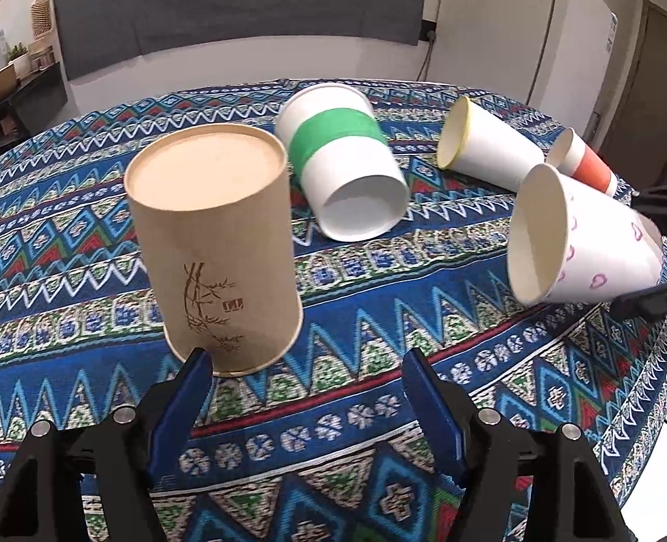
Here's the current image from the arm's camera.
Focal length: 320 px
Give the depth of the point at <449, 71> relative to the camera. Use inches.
About 36.3 inches.
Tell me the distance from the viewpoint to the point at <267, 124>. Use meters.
Approximately 0.289 meters.
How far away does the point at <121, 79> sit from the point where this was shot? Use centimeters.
That's 61.0 centimeters.
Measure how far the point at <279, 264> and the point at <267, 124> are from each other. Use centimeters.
roughly 23.5 centimeters
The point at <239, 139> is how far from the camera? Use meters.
It's about 0.101 meters away.
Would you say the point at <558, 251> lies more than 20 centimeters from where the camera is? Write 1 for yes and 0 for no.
0
